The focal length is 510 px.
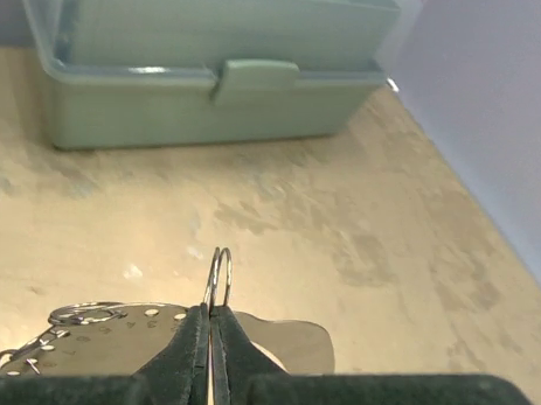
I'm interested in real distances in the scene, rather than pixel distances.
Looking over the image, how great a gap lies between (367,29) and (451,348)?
362 millimetres

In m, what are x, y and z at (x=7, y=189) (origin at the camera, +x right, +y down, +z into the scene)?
(-0.255, -0.013, 0.467)

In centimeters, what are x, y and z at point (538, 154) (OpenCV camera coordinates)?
(36.0, -6.5, 72.7)

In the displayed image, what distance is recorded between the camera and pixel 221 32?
0.49m

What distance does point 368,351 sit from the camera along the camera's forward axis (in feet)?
1.70

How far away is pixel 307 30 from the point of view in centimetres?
54.1

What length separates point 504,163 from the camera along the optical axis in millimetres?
768

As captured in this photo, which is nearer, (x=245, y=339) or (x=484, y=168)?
(x=245, y=339)

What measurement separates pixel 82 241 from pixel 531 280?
0.57 meters

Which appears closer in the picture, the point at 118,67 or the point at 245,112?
the point at 118,67

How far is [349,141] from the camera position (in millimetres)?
745

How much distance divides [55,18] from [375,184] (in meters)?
0.45

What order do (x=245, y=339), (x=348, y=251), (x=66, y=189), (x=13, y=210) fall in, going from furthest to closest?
(x=348, y=251) → (x=66, y=189) → (x=13, y=210) → (x=245, y=339)

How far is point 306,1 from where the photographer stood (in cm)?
51.5

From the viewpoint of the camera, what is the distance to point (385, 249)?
0.62 meters

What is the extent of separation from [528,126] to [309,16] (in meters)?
0.39

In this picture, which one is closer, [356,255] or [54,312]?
[54,312]

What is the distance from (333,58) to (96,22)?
0.28 m

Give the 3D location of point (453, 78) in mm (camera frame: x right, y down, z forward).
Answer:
(286, -195, 832)

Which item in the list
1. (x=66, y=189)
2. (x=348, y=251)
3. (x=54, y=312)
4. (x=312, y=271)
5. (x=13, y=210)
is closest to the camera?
(x=54, y=312)

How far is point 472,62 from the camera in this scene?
2.640ft

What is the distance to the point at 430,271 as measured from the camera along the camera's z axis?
0.63 metres

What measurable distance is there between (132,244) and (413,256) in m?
0.34
